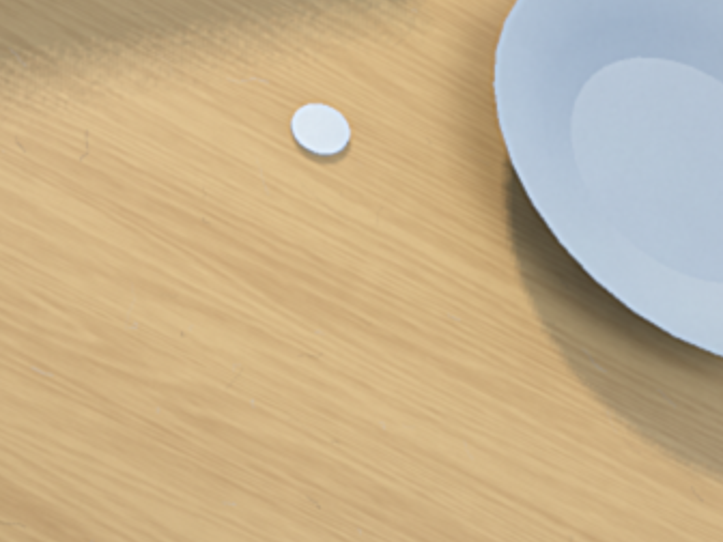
<question>The coin at (319, 130) from the plate at (709, 158), distance? Report lengths in m.</question>
<answer>about 0.154 m</answer>
<question>Between point (115, 519) and the plate at (709, 158), what's closest to the camera?</question>
<answer>point (115, 519)</answer>
<question>What distance separates the coin at (319, 130) from the camera? Report lengths in m.</question>
<answer>about 0.305 m</answer>
<question>Please verify whether the lens is less than 0.7 m from point (706, 373). (yes/no)</question>
<answer>yes</answer>
<question>Could you estimate how far point (278, 280) is from the camera? Report lengths in m.</question>
<answer>about 0.279 m</answer>
<question>Judging by depth only, is point (521, 119) nearer to the viewer than point (313, 411)? (yes/no)</question>
<answer>no</answer>
<question>Estimate the true distance between point (313, 411) and point (508, 291). Report lengths in m.</question>
<answer>about 0.080 m</answer>
<question>Is point (175, 261) nearer than 0.16 m to the camera or not? (yes/no)</question>
<answer>no</answer>
